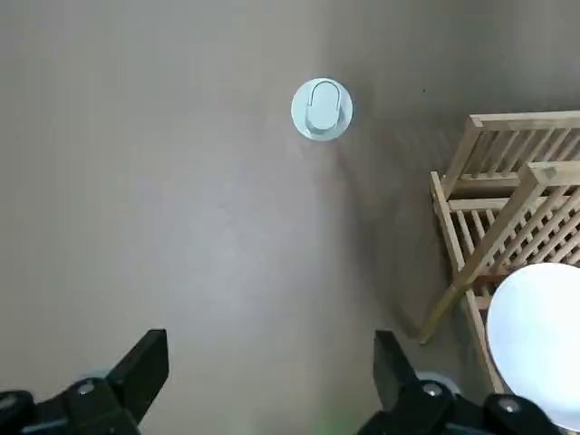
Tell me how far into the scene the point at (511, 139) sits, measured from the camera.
Roughly 468 mm.
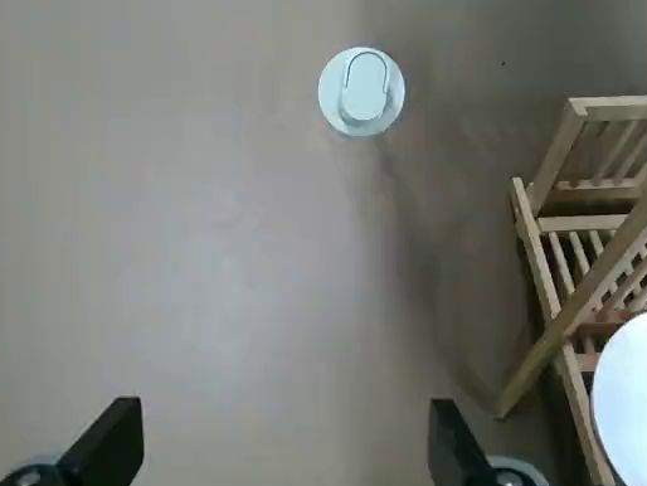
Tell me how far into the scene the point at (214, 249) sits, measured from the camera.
Roughly 583 mm.
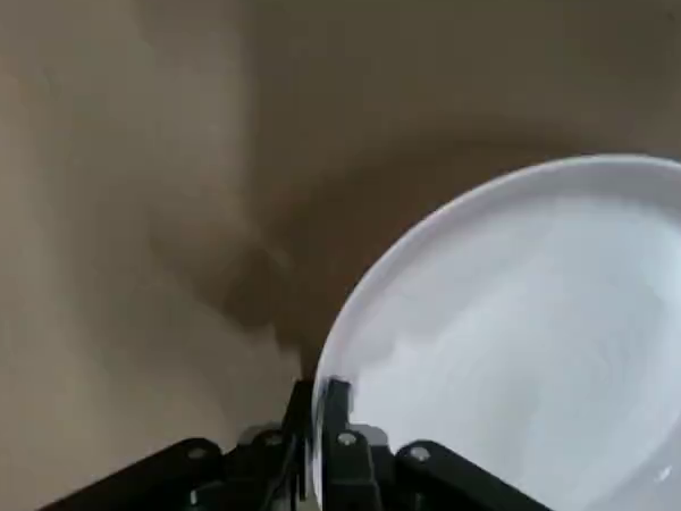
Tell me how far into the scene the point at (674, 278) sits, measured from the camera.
Roughly 150 mm.
